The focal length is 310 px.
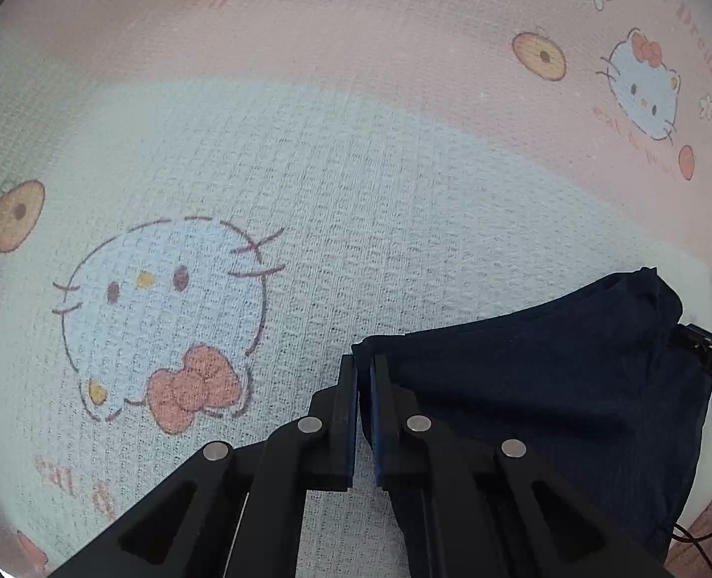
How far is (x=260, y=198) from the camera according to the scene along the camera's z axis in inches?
6.94

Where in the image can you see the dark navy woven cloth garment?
(541, 393)

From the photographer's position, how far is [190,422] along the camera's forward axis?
0.138 m

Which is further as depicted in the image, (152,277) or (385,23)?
(385,23)

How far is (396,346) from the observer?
0.473 ft

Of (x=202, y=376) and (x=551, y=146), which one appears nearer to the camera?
(x=202, y=376)

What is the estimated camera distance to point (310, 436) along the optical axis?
79mm

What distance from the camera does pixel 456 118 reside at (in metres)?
0.208

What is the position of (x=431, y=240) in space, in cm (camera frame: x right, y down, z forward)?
(4.4, -2.9, 17.6)

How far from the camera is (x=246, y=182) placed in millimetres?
179

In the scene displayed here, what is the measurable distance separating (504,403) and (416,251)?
0.098 m

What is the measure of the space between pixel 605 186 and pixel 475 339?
0.758 feet

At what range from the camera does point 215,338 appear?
0.496 feet

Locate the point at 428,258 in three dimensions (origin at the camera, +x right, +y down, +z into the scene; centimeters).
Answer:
(4.1, -1.8, 17.2)

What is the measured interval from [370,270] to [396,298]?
0.021m

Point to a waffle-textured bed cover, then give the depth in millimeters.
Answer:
(318, 194), 181 millimeters

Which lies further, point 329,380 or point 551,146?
point 551,146

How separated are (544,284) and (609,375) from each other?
0.273ft

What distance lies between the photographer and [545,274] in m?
0.178
